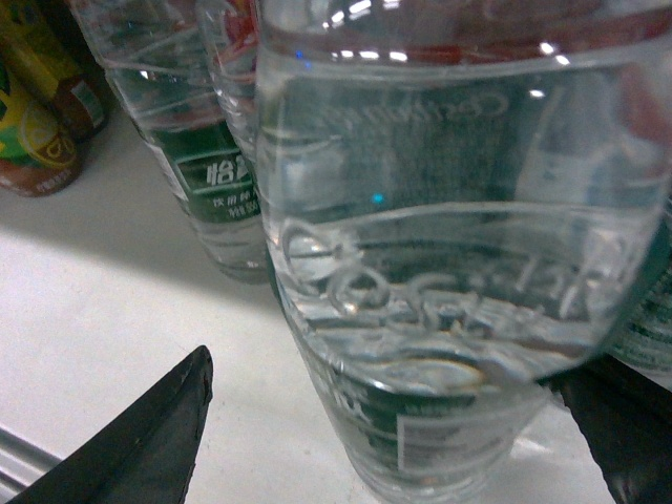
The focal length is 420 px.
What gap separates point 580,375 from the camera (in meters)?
0.085

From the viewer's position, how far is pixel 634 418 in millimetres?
75

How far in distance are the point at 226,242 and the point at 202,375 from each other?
0.140m

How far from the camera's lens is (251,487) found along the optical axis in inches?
7.40

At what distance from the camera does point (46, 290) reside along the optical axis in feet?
0.899

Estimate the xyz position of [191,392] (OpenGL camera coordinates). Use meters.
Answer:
(-0.031, -0.027, -0.086)

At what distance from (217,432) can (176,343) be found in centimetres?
6.0

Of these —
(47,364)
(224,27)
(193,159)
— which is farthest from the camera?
(47,364)

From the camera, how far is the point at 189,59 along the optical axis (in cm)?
14.9

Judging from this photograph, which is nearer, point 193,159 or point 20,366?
point 193,159

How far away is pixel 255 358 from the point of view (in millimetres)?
227

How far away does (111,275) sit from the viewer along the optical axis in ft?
0.904

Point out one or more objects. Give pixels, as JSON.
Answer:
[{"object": "water", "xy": [452, 263]}]

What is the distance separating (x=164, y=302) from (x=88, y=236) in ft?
0.314

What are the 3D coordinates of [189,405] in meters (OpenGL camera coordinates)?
(-0.032, -0.030, -0.085)

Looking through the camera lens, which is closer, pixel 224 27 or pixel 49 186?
pixel 224 27

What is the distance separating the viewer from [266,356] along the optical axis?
0.745 ft

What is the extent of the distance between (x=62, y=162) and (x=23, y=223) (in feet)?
0.179
